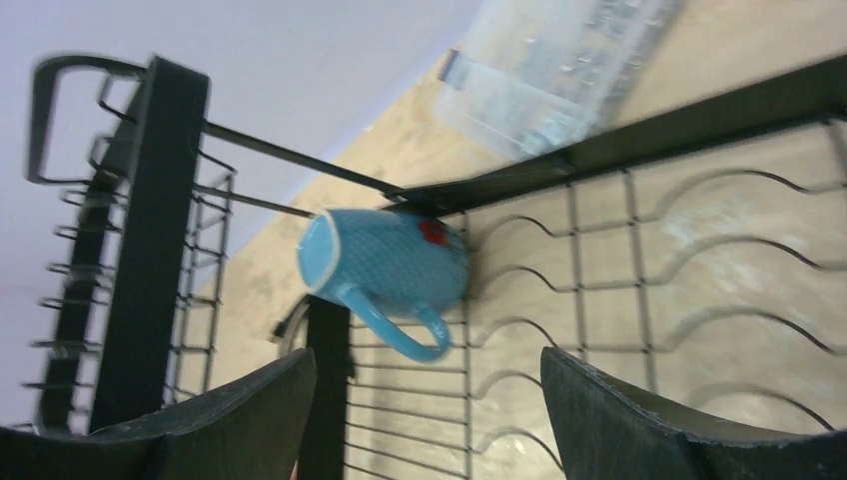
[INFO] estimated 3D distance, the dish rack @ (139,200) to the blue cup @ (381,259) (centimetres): 15.8
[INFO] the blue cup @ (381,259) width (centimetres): 11.3
